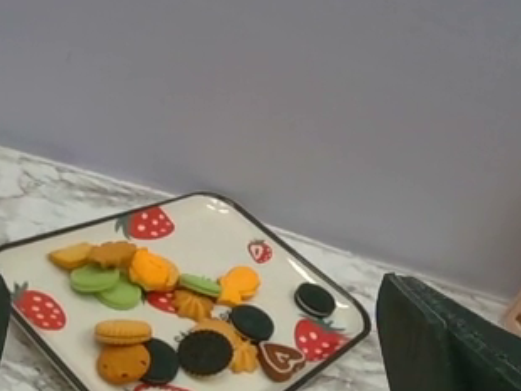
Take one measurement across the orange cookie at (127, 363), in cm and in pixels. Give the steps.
True size ≈ 4.3 cm
Endpoints: (96, 366), (150, 362)
Size in pixels = √((150 - 96)² + (366 - 362)²) = 54 px
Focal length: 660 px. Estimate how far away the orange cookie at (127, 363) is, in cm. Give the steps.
Distance from the camera = focal length · true size / size in pixels = 660 · 4.3 / 54 = 52.6 cm
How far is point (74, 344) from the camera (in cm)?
55.2
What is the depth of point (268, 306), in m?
0.696
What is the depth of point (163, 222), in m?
0.749
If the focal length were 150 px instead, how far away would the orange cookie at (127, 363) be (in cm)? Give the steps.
Distance from the camera = focal length · true size / size in pixels = 150 · 4.3 / 54 = 11.9 cm
